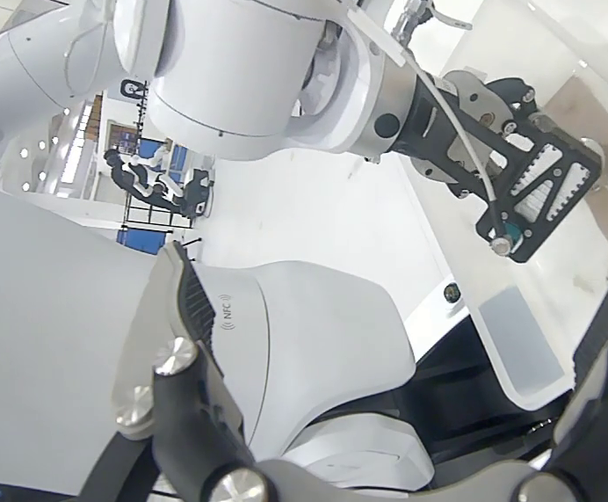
**Question:** Find the distance between the spot at pixel (160, 96) and the camera.
**Answer:** approx. 22.6cm

**Question:** Checking: how far is the spot at pixel (578, 89) from my camera right now?
**Answer:** approx. 33.8cm

**Question:** In terms of distance from the camera, does the spot at pixel (502, 50) exceed the spot at pixel (442, 454)?
**Answer:** no

